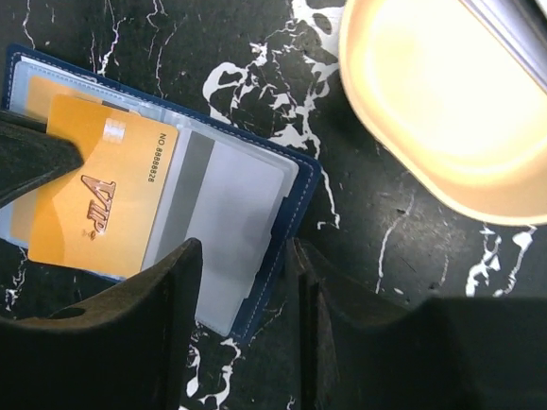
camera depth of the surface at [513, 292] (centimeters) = 17
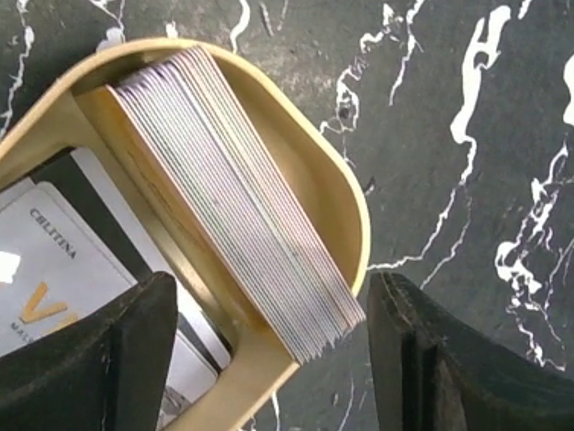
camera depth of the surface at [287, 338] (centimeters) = 16
